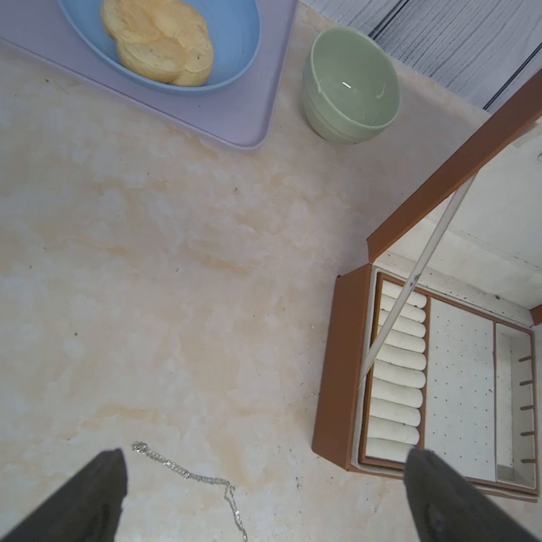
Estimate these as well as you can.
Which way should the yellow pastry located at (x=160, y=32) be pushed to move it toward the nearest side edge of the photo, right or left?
left
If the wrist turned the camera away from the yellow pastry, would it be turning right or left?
right
